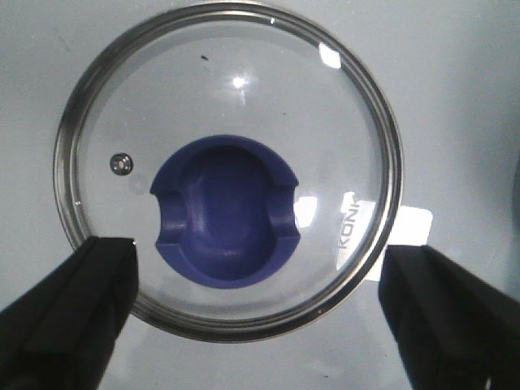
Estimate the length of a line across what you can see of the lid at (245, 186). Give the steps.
True span ≈ 17.7 cm
Opposite edges: (114, 40), (345, 296)
Span in pixels = √((345 - 114)² + (296 - 40)²) = 345 px
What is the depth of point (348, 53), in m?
0.197
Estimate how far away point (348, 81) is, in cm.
20.2
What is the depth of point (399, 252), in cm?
10.1
